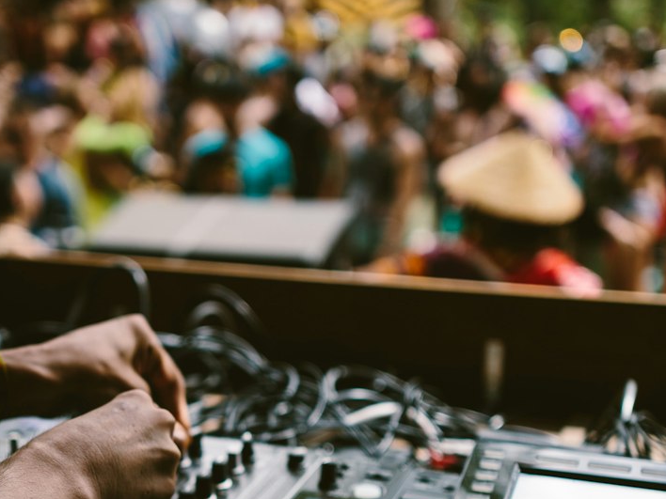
What's the real length of the straw hat, longest dimension in cm?
38

How far from the camera would you say the straw hat is in cm?
379

